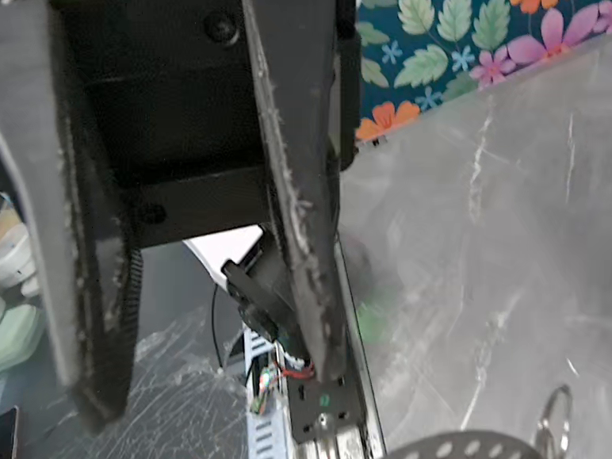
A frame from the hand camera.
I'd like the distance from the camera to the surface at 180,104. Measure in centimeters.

The depth is 14.0 cm.

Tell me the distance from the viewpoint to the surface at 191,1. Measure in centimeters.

Looks like 12.3 cm.

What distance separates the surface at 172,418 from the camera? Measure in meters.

0.560 m.

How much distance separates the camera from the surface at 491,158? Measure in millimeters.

I'd say 601 mm.

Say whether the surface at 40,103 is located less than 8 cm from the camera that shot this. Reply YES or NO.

NO.

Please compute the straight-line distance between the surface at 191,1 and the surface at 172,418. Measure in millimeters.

Just about 506 mm.

